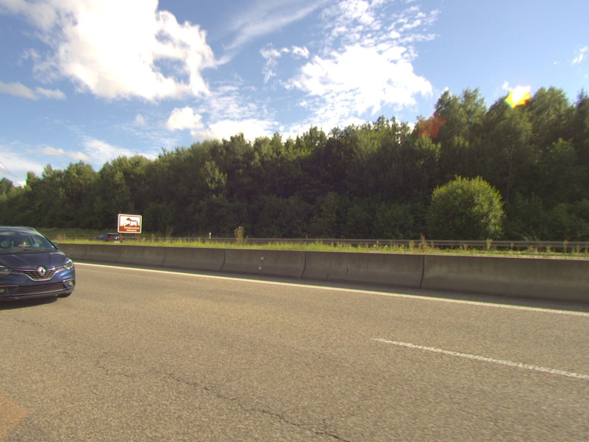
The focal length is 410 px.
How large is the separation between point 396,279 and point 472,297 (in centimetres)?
196

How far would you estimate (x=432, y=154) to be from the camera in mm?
47418

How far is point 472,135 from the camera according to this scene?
52.2m

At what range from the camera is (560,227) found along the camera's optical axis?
123 ft

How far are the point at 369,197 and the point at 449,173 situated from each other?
1031cm

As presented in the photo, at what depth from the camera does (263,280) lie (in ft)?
40.4

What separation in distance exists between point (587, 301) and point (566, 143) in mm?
44179

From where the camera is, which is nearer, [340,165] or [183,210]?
[340,165]

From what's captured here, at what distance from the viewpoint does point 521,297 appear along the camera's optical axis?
8.84m

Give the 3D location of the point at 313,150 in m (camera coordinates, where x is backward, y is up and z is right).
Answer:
(-69.05, 11.45, 3.04)

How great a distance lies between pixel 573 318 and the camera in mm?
6829

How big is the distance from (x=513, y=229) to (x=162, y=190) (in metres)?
57.4

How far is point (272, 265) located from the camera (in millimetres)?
12974

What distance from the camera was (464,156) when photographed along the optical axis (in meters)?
47.8

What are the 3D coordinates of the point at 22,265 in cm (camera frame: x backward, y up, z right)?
(-998, -113, -707)

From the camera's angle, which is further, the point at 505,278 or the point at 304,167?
the point at 304,167

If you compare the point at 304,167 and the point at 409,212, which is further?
the point at 304,167

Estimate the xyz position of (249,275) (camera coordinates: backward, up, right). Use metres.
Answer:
(-13.32, -1.75, -1.49)

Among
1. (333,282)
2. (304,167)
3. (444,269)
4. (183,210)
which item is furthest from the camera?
(183,210)

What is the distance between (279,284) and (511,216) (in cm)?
3853

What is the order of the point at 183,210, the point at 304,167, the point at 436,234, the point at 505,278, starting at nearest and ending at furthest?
the point at 505,278 → the point at 436,234 → the point at 304,167 → the point at 183,210

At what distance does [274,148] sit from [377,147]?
1073 inches

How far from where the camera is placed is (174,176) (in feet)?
240
